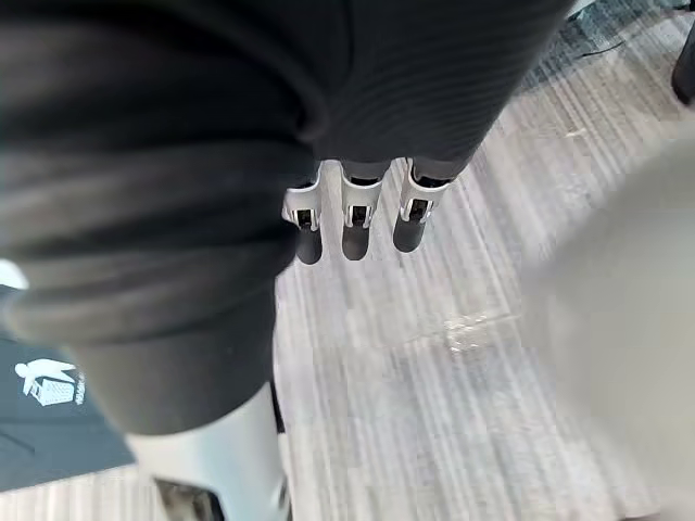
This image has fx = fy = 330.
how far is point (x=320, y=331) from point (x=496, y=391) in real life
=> Approximately 13.3 inches.
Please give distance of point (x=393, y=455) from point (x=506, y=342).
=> Approximately 10.6 inches.
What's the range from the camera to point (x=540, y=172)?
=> Approximately 22.7 inches.
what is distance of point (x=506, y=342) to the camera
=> Approximately 20.9 inches.
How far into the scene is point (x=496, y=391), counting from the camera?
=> Approximately 20.4 inches.
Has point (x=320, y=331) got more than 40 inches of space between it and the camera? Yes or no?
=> No.
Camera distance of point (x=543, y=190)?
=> Approximately 22.3 inches.
